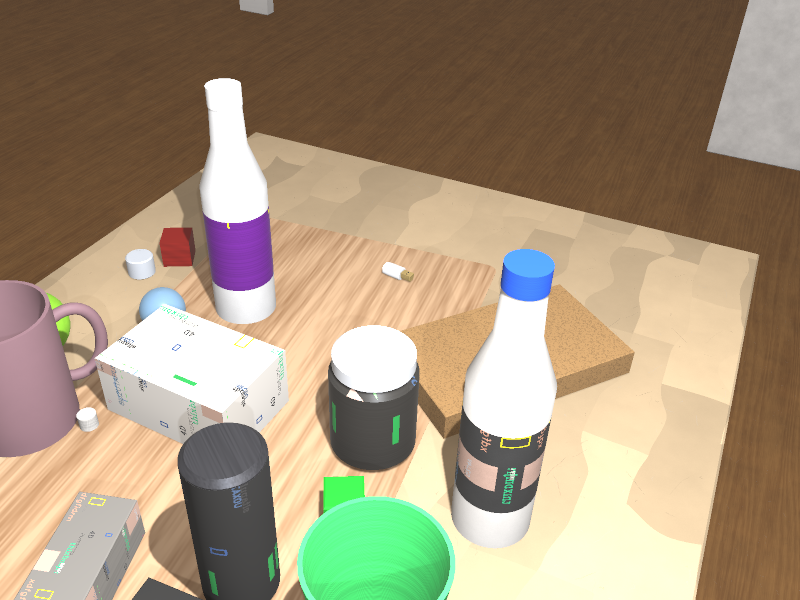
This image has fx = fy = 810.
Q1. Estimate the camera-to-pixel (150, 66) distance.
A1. 3.13m

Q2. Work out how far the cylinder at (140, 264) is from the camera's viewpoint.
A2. 0.83m

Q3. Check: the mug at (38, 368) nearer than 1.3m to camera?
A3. yes

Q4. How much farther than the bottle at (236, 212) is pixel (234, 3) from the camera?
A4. 3.09m

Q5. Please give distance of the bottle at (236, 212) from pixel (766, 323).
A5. 1.60m

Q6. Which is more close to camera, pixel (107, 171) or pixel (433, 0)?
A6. pixel (107, 171)

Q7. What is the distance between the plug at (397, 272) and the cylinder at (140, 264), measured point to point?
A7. 0.27m

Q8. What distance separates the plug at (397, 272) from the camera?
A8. 0.85m

